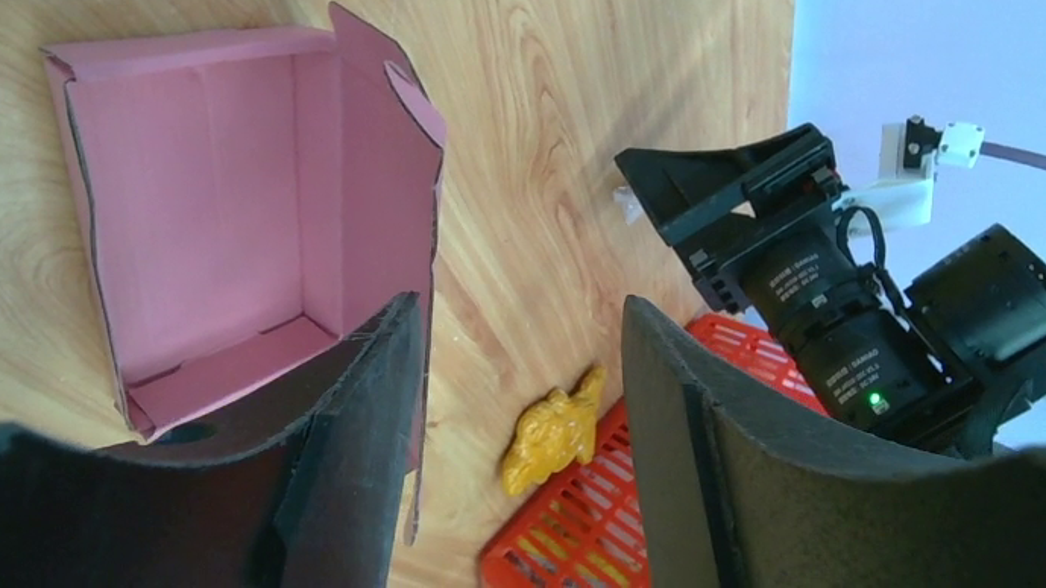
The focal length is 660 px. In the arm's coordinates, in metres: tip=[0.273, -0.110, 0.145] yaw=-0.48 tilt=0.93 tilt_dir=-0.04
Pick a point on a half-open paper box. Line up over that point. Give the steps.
Half-open paper box: at (252, 139)
Going straight down, the gripper lands at: (207, 142)
Gap right in the image ≈ 0.016 m
Gap up in the image ≈ -0.003 m
Image right, in the arm's axes = (cos(yaw), sin(yaw)) = (cos(-0.48), sin(-0.48)) = (0.887, -0.462)
Image up, in the arm's axes = (-sin(yaw), cos(yaw)) = (0.462, 0.887)
Move = gap right · image right + gap up · image up = 0.016 · (0.887, -0.462) + (-0.003) · (0.462, 0.887) = (0.013, -0.010) m
Target = tip + move = (0.273, -0.110) + (0.013, -0.010) = (0.286, -0.120) m
Distance to move = √(0.013² + (-0.010)²) = 0.016 m
Lined up already (within 0.02 m)? 0.016 < 0.02, so yes
